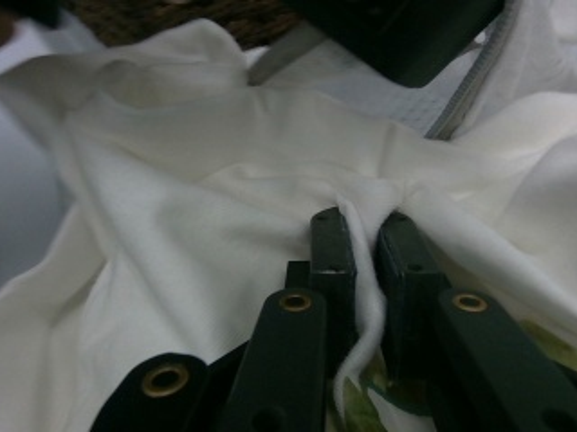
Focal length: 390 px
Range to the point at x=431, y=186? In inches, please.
4.9
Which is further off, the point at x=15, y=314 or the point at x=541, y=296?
point at x=15, y=314
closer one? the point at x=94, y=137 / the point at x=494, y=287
point at x=494, y=287
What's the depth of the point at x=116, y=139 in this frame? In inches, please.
5.7
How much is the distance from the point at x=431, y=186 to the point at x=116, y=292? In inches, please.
4.2
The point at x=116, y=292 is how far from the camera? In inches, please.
5.0
